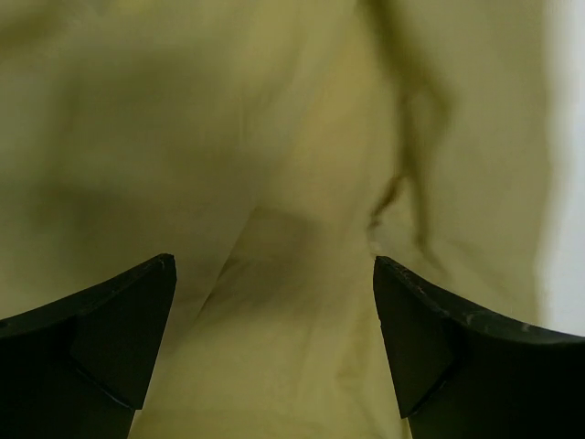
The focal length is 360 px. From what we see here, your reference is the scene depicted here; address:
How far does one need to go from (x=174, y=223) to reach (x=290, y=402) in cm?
13.3

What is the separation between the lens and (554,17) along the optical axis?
0.170 meters

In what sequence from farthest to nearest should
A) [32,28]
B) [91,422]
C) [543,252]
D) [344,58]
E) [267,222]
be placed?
[543,252], [267,222], [344,58], [32,28], [91,422]

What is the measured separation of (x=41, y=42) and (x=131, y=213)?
7.2 cm

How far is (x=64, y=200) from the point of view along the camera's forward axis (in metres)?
0.152

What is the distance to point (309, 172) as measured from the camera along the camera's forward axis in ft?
0.563

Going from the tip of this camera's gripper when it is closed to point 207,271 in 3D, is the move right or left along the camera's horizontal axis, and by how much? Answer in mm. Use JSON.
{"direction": "left", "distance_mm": 35}

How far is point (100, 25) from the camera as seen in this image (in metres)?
0.131

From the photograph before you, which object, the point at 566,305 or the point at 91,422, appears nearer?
the point at 91,422

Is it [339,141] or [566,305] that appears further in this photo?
[566,305]

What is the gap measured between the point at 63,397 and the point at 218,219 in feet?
0.341

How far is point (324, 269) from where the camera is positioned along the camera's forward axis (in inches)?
7.49

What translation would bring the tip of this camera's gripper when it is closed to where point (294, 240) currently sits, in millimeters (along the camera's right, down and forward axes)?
(10, -8, 32)

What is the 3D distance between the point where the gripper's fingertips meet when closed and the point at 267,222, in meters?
0.034

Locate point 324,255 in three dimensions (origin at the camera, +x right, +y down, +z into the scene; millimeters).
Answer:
(20, 17, 187)

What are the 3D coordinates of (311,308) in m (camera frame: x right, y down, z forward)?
(0.014, 0.048, 0.200)

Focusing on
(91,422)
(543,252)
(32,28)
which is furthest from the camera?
(543,252)

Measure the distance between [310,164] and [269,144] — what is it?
0.022 meters

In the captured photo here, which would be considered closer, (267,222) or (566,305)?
(267,222)

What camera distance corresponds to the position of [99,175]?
0.489 feet

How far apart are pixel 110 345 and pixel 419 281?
3.59 inches

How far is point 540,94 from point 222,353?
21.0cm

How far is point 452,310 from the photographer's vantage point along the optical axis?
0.087m

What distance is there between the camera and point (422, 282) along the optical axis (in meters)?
0.111

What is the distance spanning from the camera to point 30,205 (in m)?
0.149

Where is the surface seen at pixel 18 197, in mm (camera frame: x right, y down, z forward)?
(-109, -11, 145)

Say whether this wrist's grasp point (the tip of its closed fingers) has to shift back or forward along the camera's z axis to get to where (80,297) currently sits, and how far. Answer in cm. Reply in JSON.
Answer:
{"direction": "back", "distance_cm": 5.2}
